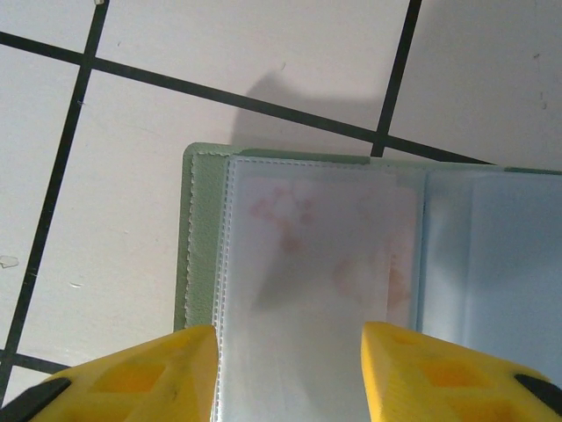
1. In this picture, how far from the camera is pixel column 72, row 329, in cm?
approx. 11.3 cm
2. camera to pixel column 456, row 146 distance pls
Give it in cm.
approx. 11.5 cm
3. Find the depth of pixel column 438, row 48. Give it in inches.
approx. 4.5 in
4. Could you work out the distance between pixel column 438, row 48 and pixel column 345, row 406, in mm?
approx. 121 mm
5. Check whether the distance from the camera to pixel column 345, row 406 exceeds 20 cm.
no
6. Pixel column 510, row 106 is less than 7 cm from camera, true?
no
